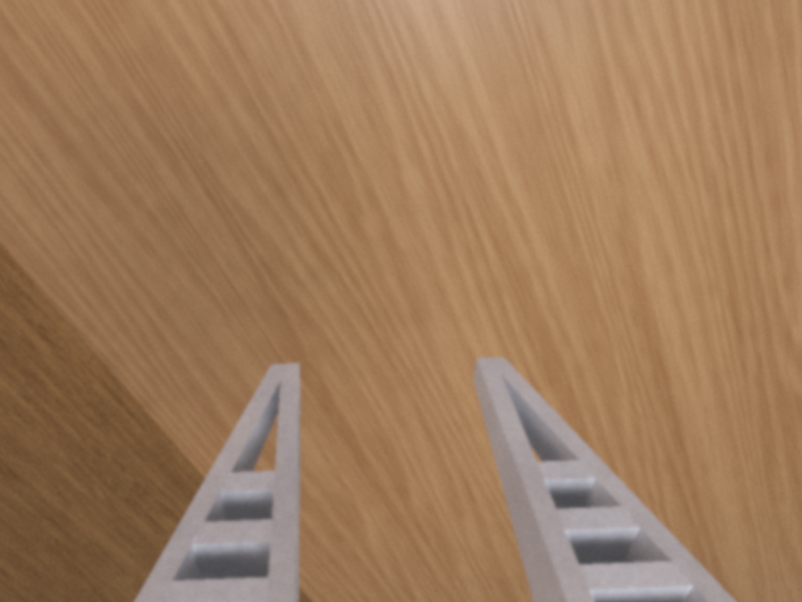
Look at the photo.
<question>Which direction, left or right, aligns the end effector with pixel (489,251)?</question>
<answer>right</answer>
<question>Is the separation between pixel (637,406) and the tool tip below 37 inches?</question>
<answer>yes</answer>
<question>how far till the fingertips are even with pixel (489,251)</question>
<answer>about 9.0 inches</answer>
